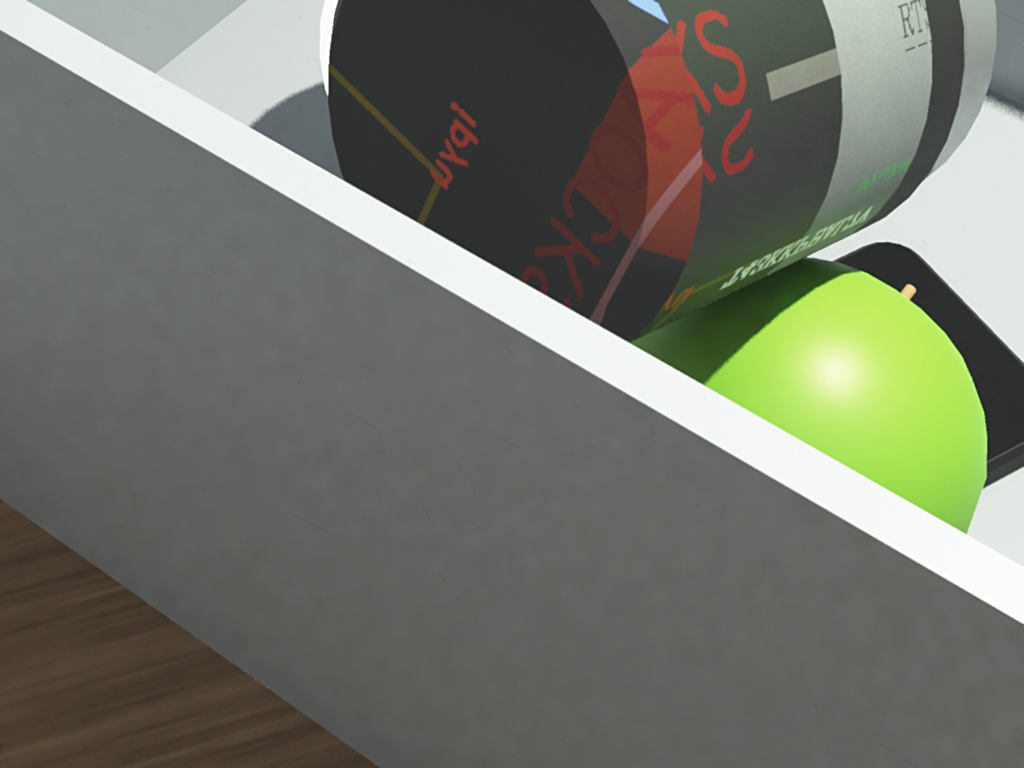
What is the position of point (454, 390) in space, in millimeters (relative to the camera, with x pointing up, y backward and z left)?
(-1, -283, 8)

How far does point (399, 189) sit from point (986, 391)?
0.572 feet

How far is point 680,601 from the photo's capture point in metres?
0.282

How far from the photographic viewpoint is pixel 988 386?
456 millimetres

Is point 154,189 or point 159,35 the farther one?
point 159,35

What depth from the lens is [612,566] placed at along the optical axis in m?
0.288

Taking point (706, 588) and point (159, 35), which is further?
point (159, 35)

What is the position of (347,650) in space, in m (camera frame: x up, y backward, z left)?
(-0.051, -0.377, 0.032)

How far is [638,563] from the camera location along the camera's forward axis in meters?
0.283

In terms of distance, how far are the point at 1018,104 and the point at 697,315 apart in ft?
0.618

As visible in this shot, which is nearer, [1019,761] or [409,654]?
[1019,761]

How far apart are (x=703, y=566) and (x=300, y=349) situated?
0.075 meters

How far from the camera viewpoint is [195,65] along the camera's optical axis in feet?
1.760

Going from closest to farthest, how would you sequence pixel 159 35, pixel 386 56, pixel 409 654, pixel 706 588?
1. pixel 706 588
2. pixel 386 56
3. pixel 409 654
4. pixel 159 35

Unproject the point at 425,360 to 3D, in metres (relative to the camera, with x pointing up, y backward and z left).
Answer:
(0.003, -0.283, 0.012)

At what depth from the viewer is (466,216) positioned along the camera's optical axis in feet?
1.100

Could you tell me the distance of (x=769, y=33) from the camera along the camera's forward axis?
0.317 meters

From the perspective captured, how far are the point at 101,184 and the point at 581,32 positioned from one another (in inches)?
3.13

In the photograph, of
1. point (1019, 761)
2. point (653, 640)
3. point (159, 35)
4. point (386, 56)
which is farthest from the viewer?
point (159, 35)

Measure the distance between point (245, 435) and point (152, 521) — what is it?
66 mm

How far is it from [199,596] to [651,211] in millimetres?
152

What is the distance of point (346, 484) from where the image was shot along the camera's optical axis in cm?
32.8

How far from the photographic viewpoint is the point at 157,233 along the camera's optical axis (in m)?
0.311
